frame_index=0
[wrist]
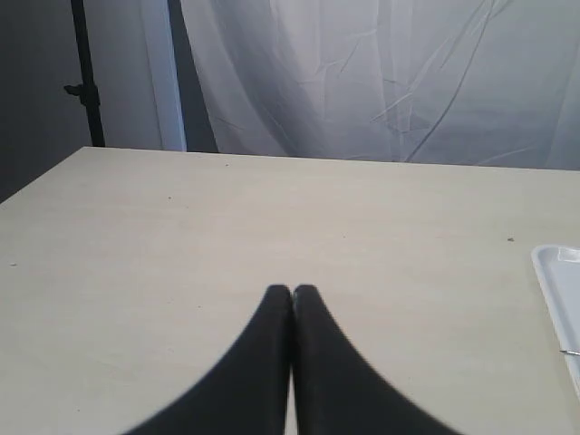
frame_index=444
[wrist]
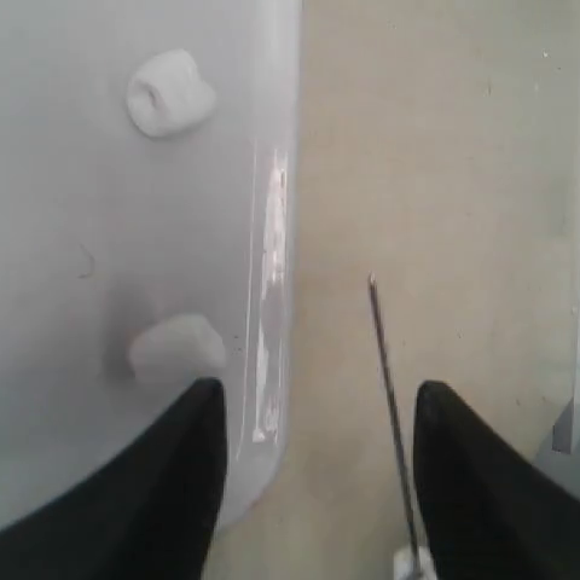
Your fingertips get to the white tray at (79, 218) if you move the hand 7cm to the left, 2cm up and 7cm forward.
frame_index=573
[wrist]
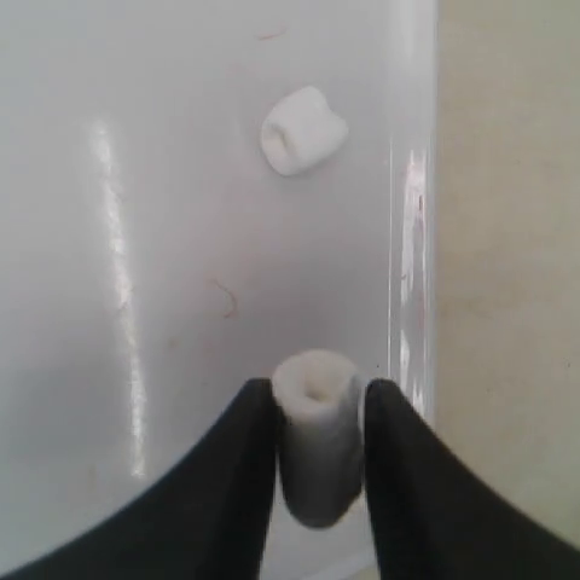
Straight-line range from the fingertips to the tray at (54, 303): 8cm.
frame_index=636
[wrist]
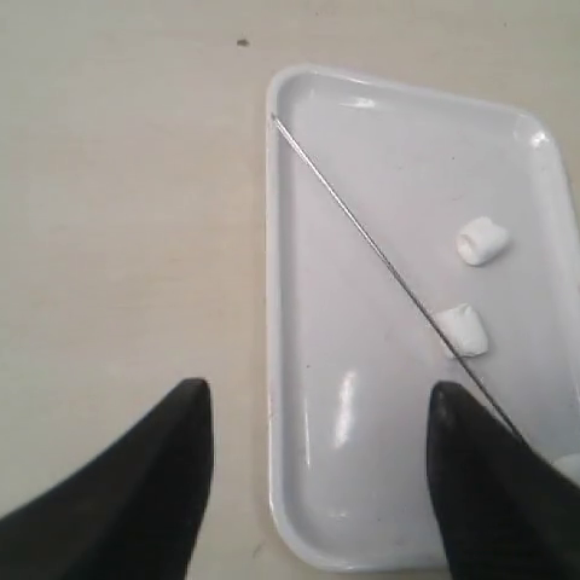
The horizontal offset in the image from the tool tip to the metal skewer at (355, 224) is 2cm to the right.
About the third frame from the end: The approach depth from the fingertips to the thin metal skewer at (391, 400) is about 21cm.
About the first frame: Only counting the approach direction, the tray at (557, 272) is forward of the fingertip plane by 29cm.
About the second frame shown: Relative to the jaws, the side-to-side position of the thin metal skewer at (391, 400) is 4cm to the right.
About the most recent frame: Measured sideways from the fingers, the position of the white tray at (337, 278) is 1cm to the right.
